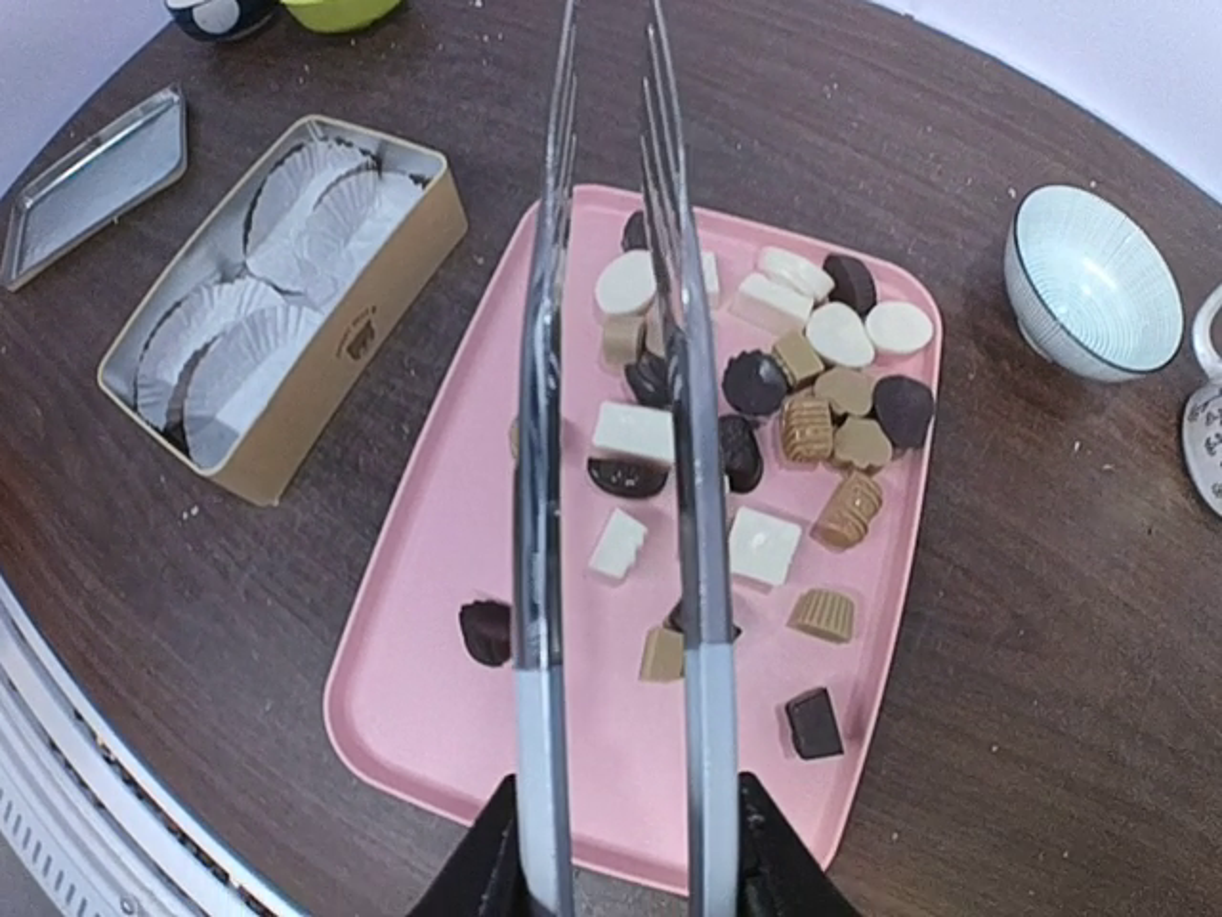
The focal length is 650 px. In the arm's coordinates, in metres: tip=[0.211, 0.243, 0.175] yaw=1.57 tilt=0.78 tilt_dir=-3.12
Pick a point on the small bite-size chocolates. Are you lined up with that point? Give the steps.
Small bite-size chocolates: at (806, 430)
Where the gripper would land if lowered vertically: (641, 736)
Offset right in the picture ~ 0.071 m
Offset up in the picture ~ 0.118 m
Picture right, in the arm's axes = (cos(yaw), sin(yaw)) = (cos(1.57), sin(1.57)) = (0.001, 1.000)
Picture up, in the arm's axes = (-sin(yaw), cos(yaw)) = (-1.000, 0.001)
Move = offset right * picture right + offset up * picture up = 0.071 * (0.001, 1.000) + 0.118 * (-1.000, 0.001) = (-0.118, 0.071) m
New position = tip + move = (0.211, 0.243) + (-0.118, 0.071) = (0.093, 0.314) m
Distance to move = sqrt((-0.118)**2 + 0.071**2) = 0.138 m
Lined up (within 0.02 m)? 0.138 >= 0.02, so no
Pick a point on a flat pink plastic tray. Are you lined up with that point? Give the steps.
Flat pink plastic tray: at (411, 669)
Where the gripper would land if lowered vertically: (641, 736)
Offset right in the picture ~ -0.097 m
Offset up in the picture ~ 0.025 m
Picture right, in the arm's axes = (cos(yaw), sin(yaw)) = (cos(1.57), sin(1.57)) = (0.001, 1.000)
Picture up, in the arm's axes = (-sin(yaw), cos(yaw)) = (-1.000, 0.001)
Move = offset right * picture right + offset up * picture up = -0.097 * (0.001, 1.000) + 0.025 * (-1.000, 0.001) = (-0.025, -0.097) m
New position = tip + move = (0.211, 0.243) + (-0.025, -0.097) = (0.186, 0.146) m
Distance to move = sqrt((-0.025)**2 + (-0.097)**2) = 0.100 m
Lined up (within 0.02 m)? 0.100 >= 0.02, so no
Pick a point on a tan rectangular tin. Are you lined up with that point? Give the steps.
Tan rectangular tin: at (354, 333)
Where the gripper would land if lowered vertically: (641, 736)
Offset right in the picture ~ -0.130 m
Offset up in the picture ~ 0.174 m
Picture right, in the arm's axes = (cos(yaw), sin(yaw)) = (cos(1.57), sin(1.57)) = (0.001, 1.000)
Picture up, in the arm's axes = (-sin(yaw), cos(yaw)) = (-1.000, 0.001)
Move = offset right * picture right + offset up * picture up = -0.130 * (0.001, 1.000) + 0.174 * (-1.000, 0.001) = (-0.174, -0.130) m
New position = tip + move = (0.211, 0.243) + (-0.174, -0.130) = (0.037, 0.113) m
Distance to move = sqrt((-0.174)**2 + (-0.130)**2) = 0.217 m
Lined up (within 0.02 m)? 0.217 >= 0.02, so no
